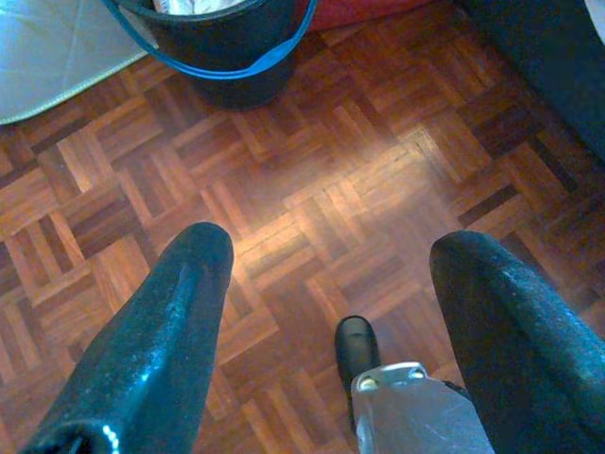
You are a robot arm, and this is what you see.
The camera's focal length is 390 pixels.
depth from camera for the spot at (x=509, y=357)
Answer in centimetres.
6.7
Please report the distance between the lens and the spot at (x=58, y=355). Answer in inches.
26.7
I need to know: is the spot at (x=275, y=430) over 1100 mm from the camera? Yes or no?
No
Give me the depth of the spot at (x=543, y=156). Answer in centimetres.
70.2
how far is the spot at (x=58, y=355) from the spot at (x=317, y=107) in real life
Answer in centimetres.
65.8
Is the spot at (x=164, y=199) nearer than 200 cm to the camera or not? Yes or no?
Yes
